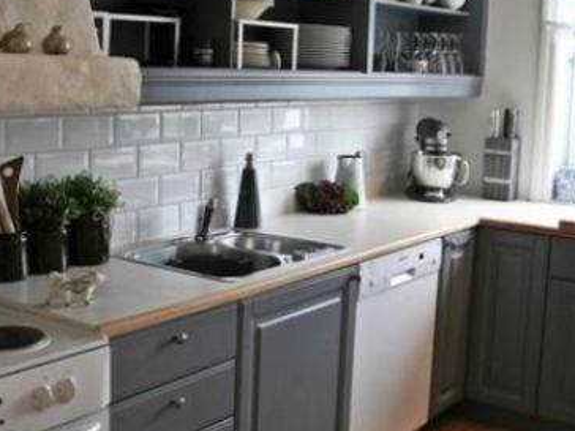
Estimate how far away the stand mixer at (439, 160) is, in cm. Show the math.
Endpoints: (438, 118), (438, 201)
Real size ≈ 36.8 cm
Apparent size = 201 − 118 = 83 px
Focal length ≈ 910 px
Distance = focal length × real size ÷ apparent size = 910 × 36.8 ÷ 83 = 403.5 cm
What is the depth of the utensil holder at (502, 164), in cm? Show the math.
Endpoints: (502, 137), (499, 200)
Real size ≈ 29.1 cm
Apparent size = √((502 − 499)² + (200 − 137)²) = 63 px
Distance = focal length × real size ÷ apparent size = 910 × 29.1 ÷ 63 = 420.3 cm
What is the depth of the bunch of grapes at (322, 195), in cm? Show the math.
Endpoints: (294, 197), (357, 197)
Real size ≈ 25.1 cm
Apparent size = 357 − 294 = 63 px
Distance = focal length × real size ÷ apparent size = 910 × 25.1 ÷ 63 = 362.6 cm
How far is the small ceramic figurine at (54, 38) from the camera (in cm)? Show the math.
Endpoints: (56, 24), (56, 55)
Real size ≈ 7.3 cm
Apparent size = 55 − 24 = 31 px
Distance = focal length × real size ÷ apparent size = 910 × 7.3 ÷ 31 = 214.3 cm
